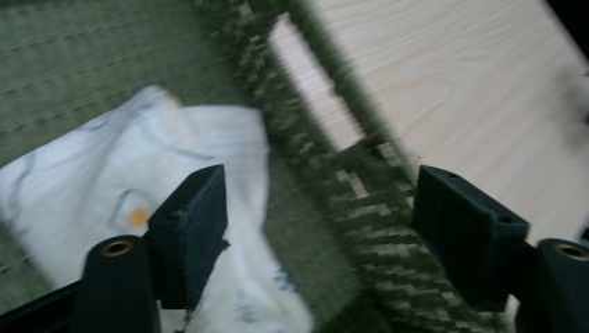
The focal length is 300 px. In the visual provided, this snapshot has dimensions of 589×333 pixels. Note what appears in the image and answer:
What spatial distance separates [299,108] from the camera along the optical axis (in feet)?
0.645

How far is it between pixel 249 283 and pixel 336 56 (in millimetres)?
148

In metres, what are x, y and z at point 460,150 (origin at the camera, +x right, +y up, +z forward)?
(0.183, 0.017, 0.327)

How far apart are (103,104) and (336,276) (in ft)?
0.683

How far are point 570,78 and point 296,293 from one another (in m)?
0.542

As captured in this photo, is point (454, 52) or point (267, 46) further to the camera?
point (454, 52)

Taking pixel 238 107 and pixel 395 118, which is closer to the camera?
pixel 238 107

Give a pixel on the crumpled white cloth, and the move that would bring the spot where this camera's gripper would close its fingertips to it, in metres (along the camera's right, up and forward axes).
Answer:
(104,201), offset (-0.121, -0.014, 0.062)

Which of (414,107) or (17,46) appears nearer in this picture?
(17,46)

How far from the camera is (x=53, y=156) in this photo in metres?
0.182

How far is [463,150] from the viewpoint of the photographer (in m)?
0.329

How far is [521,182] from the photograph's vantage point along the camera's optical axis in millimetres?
350

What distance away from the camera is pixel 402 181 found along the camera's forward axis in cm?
15.3

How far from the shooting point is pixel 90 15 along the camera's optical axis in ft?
0.713

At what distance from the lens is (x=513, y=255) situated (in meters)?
0.068

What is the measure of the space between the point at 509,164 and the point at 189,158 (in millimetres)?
357

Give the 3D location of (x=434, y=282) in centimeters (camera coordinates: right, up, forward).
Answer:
(8.1, -6.7, 17.1)

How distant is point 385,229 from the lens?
18.3cm
